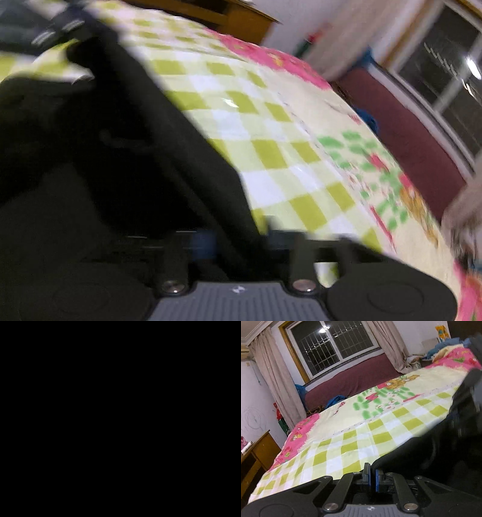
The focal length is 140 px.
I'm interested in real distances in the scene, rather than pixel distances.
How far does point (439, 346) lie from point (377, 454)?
1.373 m

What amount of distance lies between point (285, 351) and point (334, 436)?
90.99 inches

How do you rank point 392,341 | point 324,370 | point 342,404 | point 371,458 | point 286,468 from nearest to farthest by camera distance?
1. point 371,458
2. point 286,468
3. point 342,404
4. point 392,341
5. point 324,370

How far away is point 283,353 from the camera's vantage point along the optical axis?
1.966m

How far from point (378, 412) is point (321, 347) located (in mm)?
2170

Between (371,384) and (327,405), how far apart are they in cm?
72.0

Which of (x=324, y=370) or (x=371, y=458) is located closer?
(x=371, y=458)

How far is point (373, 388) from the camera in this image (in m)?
1.123

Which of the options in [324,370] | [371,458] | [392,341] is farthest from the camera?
[324,370]

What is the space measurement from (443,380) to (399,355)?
1.481 meters

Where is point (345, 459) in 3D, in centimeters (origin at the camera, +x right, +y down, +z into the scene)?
(-4.8, 11.7, 38.2)

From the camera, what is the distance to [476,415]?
5.30 inches

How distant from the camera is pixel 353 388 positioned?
2047mm

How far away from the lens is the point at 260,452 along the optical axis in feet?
3.314

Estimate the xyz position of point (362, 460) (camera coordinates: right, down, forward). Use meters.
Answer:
(0.002, 0.110, 0.351)

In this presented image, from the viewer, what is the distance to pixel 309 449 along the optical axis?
532 millimetres

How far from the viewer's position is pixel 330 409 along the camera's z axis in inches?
44.93

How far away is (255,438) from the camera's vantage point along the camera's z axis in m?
1.439

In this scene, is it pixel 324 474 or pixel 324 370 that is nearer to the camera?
pixel 324 474

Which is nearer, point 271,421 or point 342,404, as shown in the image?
point 342,404

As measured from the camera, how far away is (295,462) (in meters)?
0.533

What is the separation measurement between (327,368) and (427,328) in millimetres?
1802

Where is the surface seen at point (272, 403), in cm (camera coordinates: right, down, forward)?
(-160.0, -32.5, 203.8)
